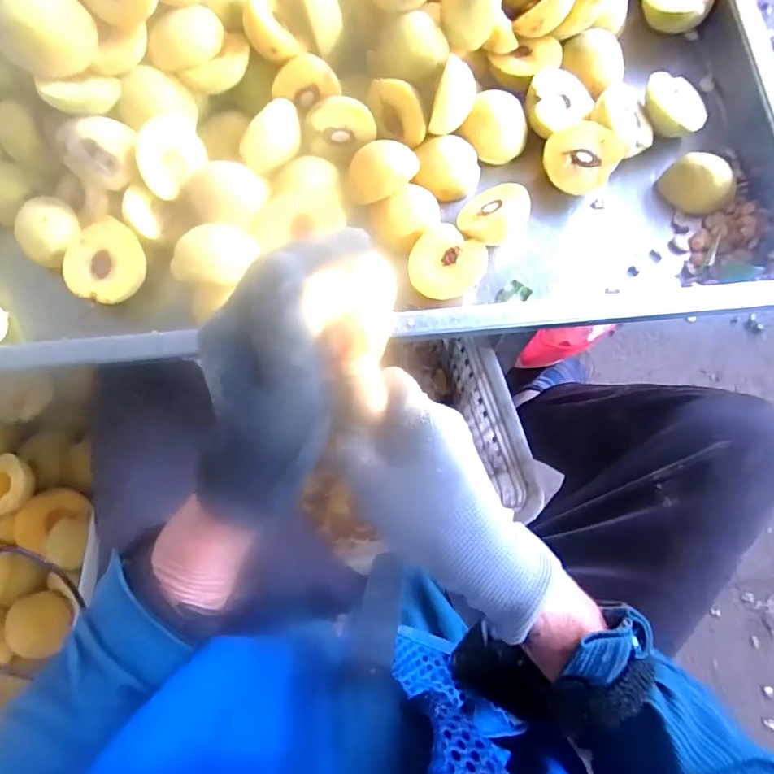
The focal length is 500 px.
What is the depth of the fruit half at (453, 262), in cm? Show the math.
Edges: (407, 262), (487, 262)
Physical size ≈ 7.5 cm
Size in pixels = 487 - 407 = 80 px
Depth = focal length · physical size / size in pixels = 500 · 7.5 / 80 = 46.9 cm
